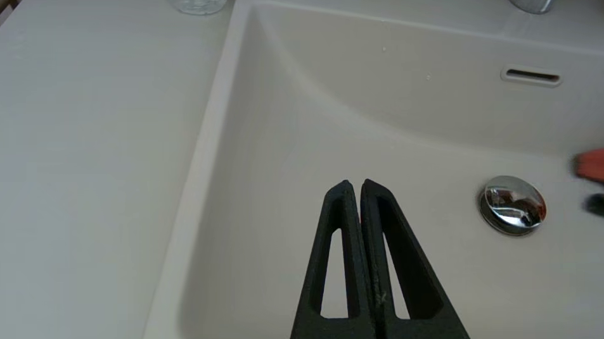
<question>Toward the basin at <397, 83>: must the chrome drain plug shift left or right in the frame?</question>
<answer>Left</answer>
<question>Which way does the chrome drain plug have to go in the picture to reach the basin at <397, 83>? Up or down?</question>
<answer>Up</answer>
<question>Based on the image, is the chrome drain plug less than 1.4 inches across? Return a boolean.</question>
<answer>False</answer>
